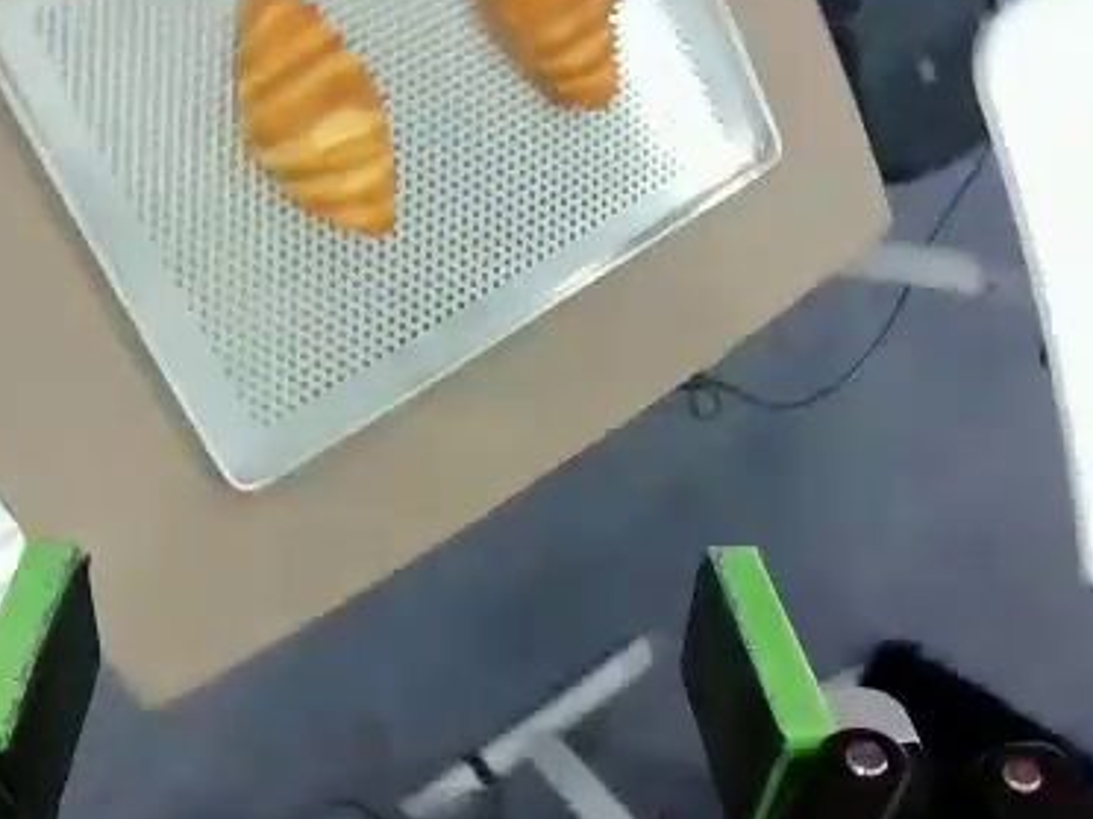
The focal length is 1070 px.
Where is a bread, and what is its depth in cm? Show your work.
Pixel: (312, 115)
Edge pixels: (242, 123), (377, 93)
Span in the image = √((377 - 242)² + (123 - 93)²) = 138 px
Real span ≈ 7.0 cm
Distance from the camera = focal length · real span / span in the image = 1070 · 7.0 / 138 = 54.3 cm
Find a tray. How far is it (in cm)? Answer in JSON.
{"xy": [286, 327], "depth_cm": 57.9}
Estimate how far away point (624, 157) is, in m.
0.636
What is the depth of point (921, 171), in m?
1.305
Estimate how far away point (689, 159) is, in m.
0.651
